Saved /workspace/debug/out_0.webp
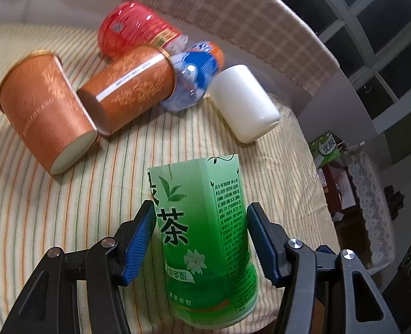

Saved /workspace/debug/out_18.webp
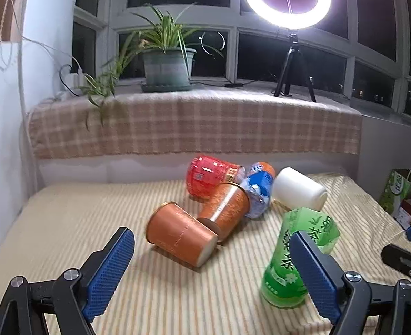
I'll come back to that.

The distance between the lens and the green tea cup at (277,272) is 7.8 in.
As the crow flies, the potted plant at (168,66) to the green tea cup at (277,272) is 19.7 in.
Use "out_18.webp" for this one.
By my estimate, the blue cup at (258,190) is 13.8 in from the camera.
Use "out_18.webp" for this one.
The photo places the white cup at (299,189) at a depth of 14.2 in.
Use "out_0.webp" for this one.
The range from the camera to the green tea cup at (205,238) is 3.8 in.
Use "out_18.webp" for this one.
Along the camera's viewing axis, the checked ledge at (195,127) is 18.4 in out.
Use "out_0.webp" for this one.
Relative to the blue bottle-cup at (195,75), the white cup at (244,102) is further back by 1.7 in.
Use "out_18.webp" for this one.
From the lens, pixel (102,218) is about 14.1 in away.
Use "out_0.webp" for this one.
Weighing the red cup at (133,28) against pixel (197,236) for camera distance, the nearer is pixel (197,236).
